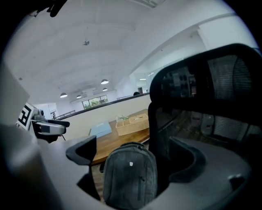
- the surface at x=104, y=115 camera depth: 85.9cm
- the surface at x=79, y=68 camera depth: 271.3cm
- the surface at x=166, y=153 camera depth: 23.9cm
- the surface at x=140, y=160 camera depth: 27.2cm
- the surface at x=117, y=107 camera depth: 92.9cm
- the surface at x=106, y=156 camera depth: 32.2cm
